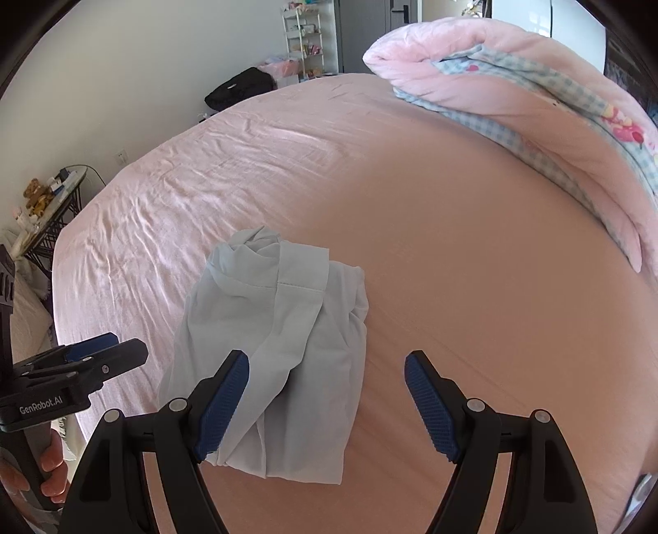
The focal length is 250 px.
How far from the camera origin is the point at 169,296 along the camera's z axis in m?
0.260

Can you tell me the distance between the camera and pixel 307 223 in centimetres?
31.3

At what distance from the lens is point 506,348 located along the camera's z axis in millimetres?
202

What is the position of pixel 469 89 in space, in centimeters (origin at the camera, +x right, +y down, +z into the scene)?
(31.0, -42.9, 36.2)

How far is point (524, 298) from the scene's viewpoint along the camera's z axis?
231 millimetres

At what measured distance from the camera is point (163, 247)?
30.8 cm

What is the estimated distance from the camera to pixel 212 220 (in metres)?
0.328

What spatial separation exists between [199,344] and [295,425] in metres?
0.088

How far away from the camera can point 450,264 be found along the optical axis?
26.5cm

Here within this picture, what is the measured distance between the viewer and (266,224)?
317mm

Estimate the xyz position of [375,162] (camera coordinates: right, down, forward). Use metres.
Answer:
(0.082, -0.213, 0.396)

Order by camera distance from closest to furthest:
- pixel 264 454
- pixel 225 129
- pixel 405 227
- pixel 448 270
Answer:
pixel 264 454 < pixel 448 270 < pixel 405 227 < pixel 225 129

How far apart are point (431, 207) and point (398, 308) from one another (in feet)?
0.565

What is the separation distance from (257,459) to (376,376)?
0.120 m

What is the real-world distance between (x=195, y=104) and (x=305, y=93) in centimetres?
129.3

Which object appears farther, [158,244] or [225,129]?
[225,129]

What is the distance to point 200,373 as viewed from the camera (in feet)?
0.504

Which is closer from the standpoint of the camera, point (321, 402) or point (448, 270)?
point (321, 402)

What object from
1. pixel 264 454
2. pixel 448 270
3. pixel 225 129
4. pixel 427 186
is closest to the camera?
pixel 264 454

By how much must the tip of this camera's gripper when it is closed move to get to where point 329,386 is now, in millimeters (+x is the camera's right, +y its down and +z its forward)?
(-1, 30, 25)

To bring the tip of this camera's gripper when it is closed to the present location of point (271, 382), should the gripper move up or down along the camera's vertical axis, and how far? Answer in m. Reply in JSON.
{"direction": "down", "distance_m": 0.025}

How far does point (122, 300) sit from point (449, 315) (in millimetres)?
404

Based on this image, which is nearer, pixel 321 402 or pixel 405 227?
pixel 321 402

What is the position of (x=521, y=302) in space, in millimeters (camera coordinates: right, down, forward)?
(223, 21, 228)

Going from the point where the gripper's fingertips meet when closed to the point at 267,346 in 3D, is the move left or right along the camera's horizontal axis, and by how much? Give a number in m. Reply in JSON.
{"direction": "left", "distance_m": 0.041}

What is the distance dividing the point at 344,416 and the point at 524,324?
0.219 m

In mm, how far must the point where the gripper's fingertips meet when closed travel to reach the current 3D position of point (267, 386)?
50
